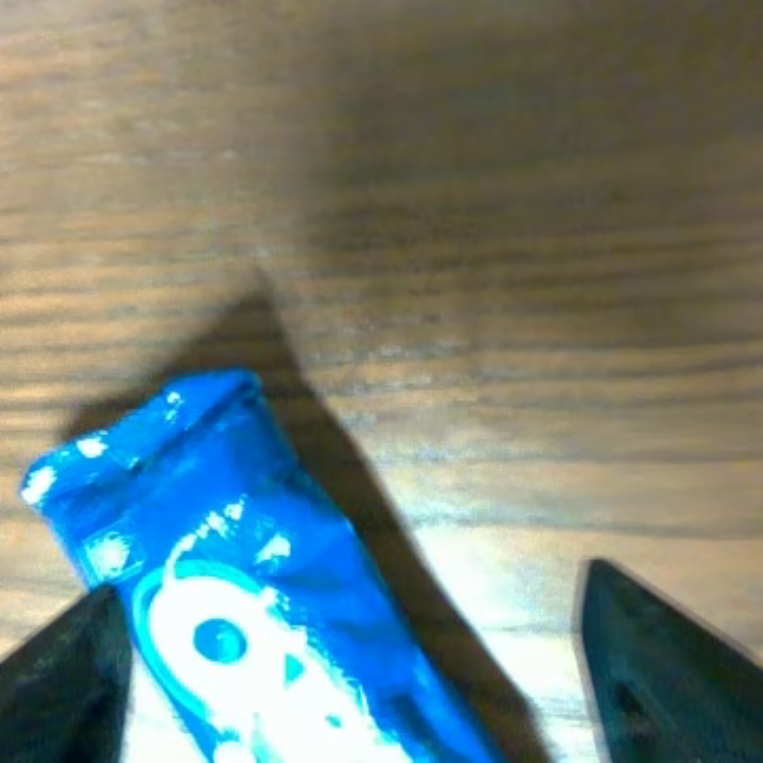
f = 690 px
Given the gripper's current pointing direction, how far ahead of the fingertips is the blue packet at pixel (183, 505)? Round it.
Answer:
4 cm
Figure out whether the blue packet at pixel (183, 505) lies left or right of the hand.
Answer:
Left
